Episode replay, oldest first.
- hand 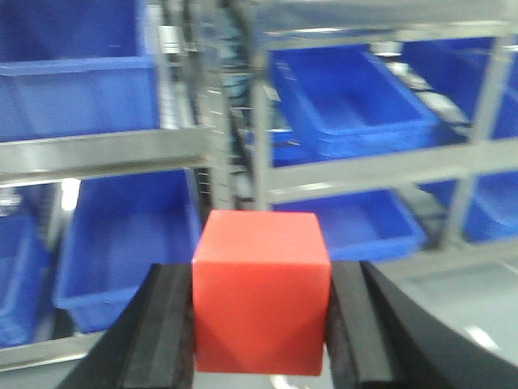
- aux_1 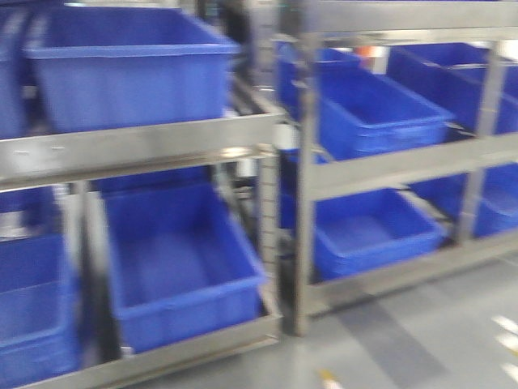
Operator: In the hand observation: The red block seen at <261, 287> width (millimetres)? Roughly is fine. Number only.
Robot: 34
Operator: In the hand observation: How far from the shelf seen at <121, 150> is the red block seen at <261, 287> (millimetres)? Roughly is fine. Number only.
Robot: 749
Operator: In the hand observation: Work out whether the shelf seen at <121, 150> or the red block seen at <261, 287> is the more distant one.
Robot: shelf
